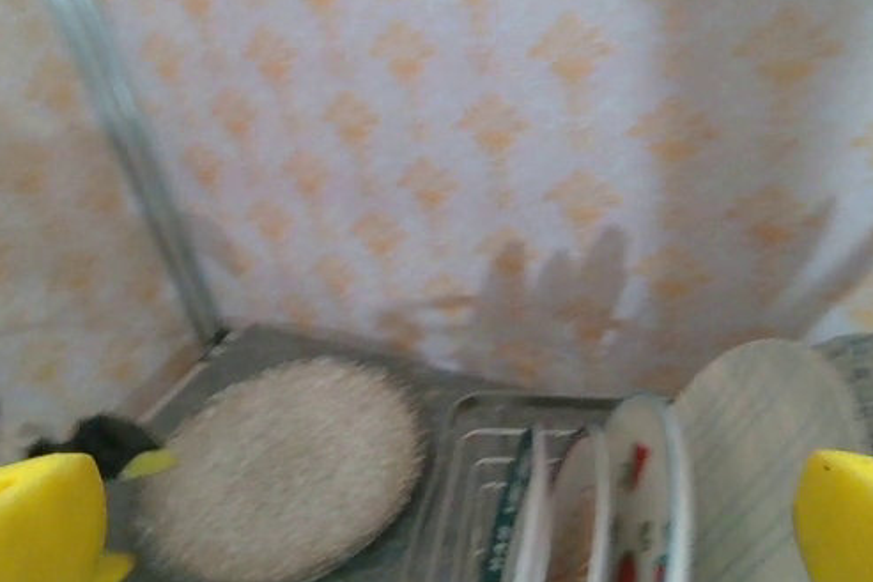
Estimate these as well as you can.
Operator check: the beige plaid plate at [758, 444] left or right of TCP? Return JSON.
Answer: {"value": "right"}
